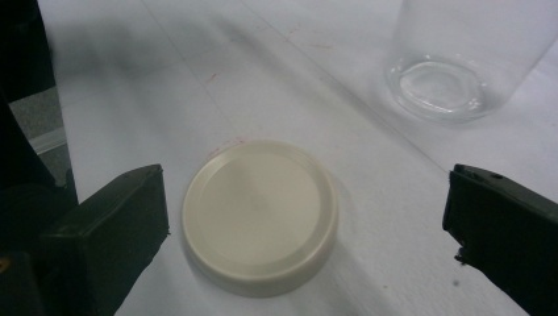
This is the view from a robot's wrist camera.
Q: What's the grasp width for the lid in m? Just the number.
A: 0.077
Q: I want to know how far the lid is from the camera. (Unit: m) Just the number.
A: 0.144
